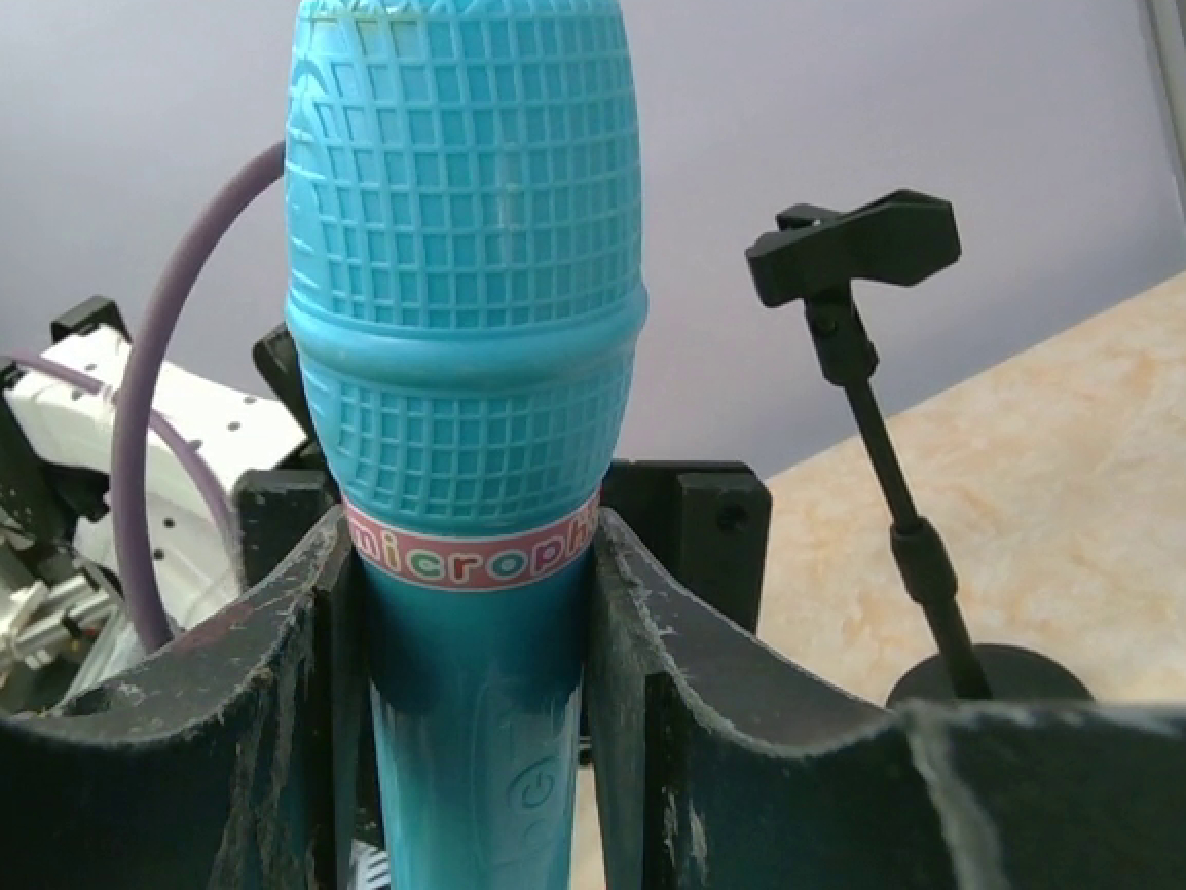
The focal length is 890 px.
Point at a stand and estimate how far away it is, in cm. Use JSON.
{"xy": [888, 241], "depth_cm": 35.0}
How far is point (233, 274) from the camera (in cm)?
73.5
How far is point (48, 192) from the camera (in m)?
0.709
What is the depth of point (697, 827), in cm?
6.1
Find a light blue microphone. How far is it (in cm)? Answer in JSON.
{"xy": [465, 292], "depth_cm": 9.2}
